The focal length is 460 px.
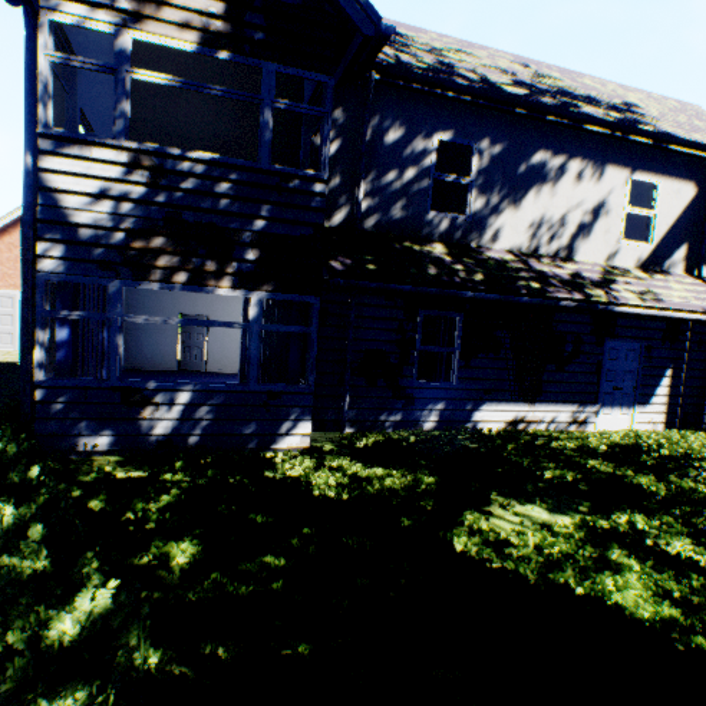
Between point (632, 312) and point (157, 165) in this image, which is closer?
point (157, 165)

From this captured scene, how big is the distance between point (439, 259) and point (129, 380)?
5.93 meters

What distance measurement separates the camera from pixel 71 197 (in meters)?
6.41

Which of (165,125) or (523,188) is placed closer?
(523,188)

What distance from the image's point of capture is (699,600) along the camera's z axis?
4.52 metres

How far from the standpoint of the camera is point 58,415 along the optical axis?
21.5ft

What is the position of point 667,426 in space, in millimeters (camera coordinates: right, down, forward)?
(8035, 1912, 12060)

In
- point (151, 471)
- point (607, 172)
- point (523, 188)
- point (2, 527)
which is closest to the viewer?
point (2, 527)

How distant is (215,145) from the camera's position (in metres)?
16.2

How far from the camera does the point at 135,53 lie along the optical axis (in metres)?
13.6

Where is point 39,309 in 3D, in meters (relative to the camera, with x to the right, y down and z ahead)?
(-4.47, -0.62, 6.37)

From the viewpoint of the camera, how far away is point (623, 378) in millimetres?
11520

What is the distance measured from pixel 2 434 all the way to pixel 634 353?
13.1 m

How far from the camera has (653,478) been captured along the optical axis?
784 centimetres

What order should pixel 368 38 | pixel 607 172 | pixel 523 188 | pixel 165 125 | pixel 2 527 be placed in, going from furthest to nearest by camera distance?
1. pixel 165 125
2. pixel 607 172
3. pixel 523 188
4. pixel 368 38
5. pixel 2 527

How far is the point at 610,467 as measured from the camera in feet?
27.3

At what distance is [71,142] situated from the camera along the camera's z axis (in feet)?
20.9

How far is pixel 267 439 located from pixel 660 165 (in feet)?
36.5

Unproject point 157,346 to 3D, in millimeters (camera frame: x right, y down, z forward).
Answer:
(-7481, -227, 17180)

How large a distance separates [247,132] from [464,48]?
737 centimetres

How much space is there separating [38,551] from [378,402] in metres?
6.61

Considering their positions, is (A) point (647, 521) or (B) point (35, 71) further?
(B) point (35, 71)

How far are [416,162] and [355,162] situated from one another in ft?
4.27
